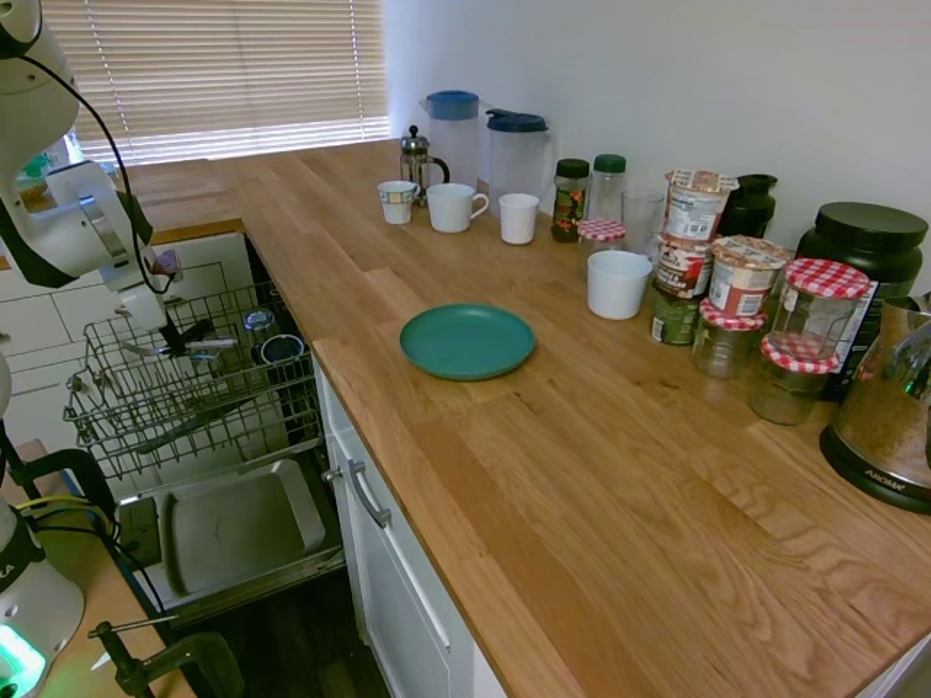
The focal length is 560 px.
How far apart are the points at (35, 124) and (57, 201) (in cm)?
25.8
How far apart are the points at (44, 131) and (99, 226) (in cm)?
17.3
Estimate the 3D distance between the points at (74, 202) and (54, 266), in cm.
9.6
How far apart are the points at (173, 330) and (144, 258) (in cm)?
16.3
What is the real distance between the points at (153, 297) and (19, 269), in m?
0.176
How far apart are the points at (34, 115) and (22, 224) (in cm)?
17.1
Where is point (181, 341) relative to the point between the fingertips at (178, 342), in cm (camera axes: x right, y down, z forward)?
1.0, -0.3, -0.9
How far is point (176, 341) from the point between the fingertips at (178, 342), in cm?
1.4
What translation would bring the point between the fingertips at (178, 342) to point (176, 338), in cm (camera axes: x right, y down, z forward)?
0.6, -0.8, -1.7
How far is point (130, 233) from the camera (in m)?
0.818
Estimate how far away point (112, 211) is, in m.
0.799
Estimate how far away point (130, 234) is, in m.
0.819
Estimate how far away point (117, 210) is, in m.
0.802
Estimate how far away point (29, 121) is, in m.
0.621
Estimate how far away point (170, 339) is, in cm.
103.8
